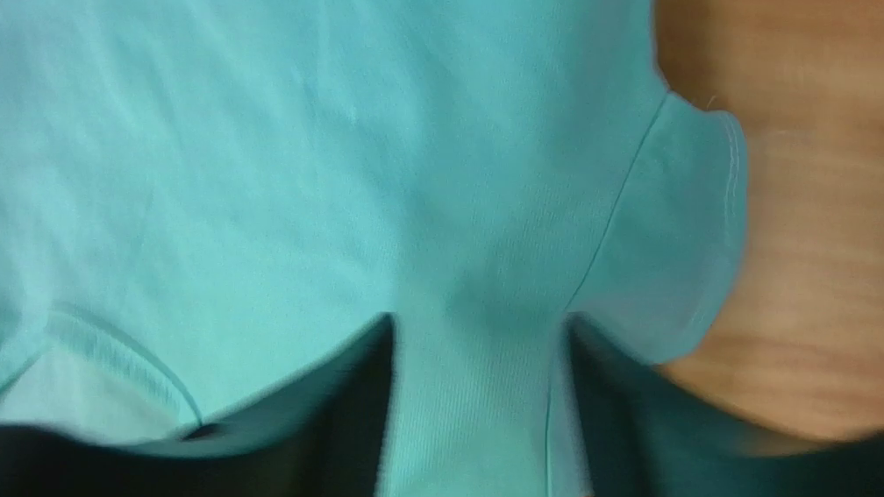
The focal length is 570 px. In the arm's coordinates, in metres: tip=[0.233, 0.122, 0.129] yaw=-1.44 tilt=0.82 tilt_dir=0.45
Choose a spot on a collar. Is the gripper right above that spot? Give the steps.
Collar: pixel (92, 364)
Spot straight below the gripper: (571, 259)
Gap right in the picture: about -0.326 m
Gap up in the picture: about -0.082 m
Picture right, in the arm's axes = (cos(yaw), sin(yaw)) = (cos(-1.44), sin(-1.44)) = (0.130, -0.991)
Picture up, in the arm's axes = (-sin(yaw), cos(yaw)) = (0.991, 0.130)
Move = gap right * picture right + gap up * picture up = -0.326 * (0.130, -0.991) + (-0.082) * (0.991, 0.130) = (-0.124, 0.312) m
Target = tip + move = (0.233, 0.122) + (-0.124, 0.312) = (0.109, 0.434) m
Distance to move = sqrt((-0.124)^2 + 0.312^2) = 0.336 m
Lined up (within 0.02 m)? 0.336 >= 0.02, so no
